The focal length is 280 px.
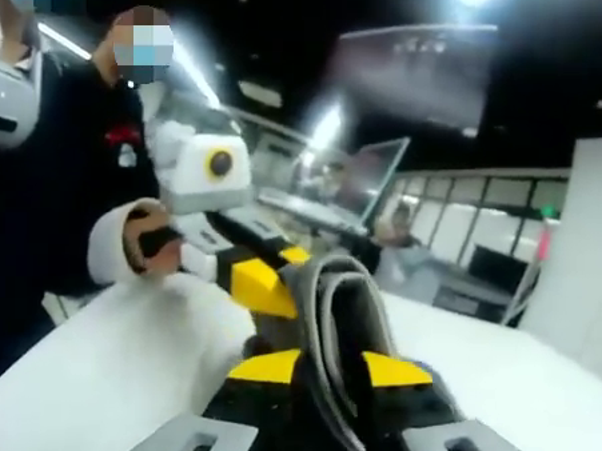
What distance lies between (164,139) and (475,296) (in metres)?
2.519

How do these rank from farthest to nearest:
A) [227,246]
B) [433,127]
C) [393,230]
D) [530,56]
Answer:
[393,230], [530,56], [433,127], [227,246]

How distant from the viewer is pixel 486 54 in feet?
1.615

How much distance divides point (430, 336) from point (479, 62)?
647 millimetres

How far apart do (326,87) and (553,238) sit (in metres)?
2.549

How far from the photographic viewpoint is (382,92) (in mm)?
720

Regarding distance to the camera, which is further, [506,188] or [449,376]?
[506,188]

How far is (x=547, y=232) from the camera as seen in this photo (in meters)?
1.954

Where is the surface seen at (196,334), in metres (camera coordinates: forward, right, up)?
(0.244, -0.100, -0.103)

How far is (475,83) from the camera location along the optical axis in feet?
1.688

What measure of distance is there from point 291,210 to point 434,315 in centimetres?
44.2

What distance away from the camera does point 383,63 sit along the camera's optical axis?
729 millimetres

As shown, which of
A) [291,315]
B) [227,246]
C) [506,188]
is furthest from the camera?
[506,188]

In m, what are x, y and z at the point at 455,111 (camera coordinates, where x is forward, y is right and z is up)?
(0.551, 0.355, 0.268)

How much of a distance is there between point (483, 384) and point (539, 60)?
269.6 centimetres

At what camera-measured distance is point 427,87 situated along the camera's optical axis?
612mm

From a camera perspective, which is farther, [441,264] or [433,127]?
[441,264]

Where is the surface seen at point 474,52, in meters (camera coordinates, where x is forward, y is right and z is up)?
(0.516, 0.426, 0.440)

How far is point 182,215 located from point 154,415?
0.156 m

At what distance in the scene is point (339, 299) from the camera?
5.83 inches

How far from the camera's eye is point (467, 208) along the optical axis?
4.183m

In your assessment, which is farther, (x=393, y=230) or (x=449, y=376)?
(x=393, y=230)

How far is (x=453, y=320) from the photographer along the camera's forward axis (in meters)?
0.642
